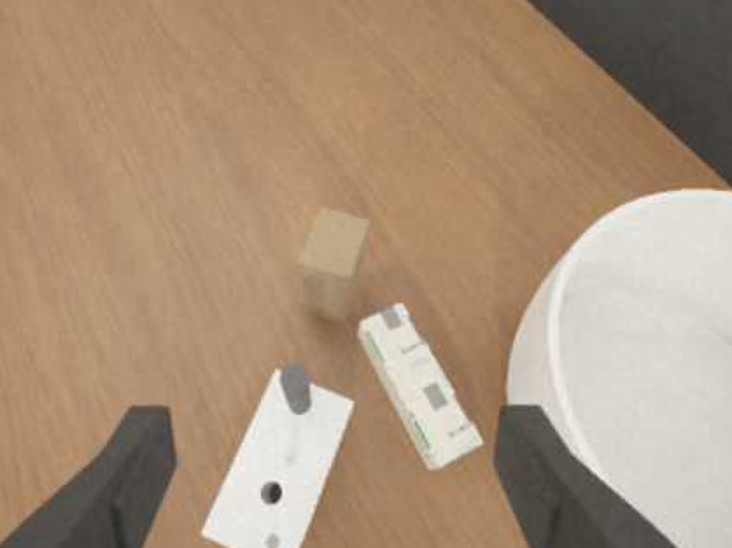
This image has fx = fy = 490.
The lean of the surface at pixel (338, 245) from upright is 90°.
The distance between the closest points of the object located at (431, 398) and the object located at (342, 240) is 0.012 m.
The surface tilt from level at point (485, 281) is 0°.
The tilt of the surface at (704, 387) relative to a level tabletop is 0°.
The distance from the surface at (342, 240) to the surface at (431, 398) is 0.118 m.
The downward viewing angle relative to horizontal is 65°.
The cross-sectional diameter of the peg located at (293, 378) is 0.015 m.
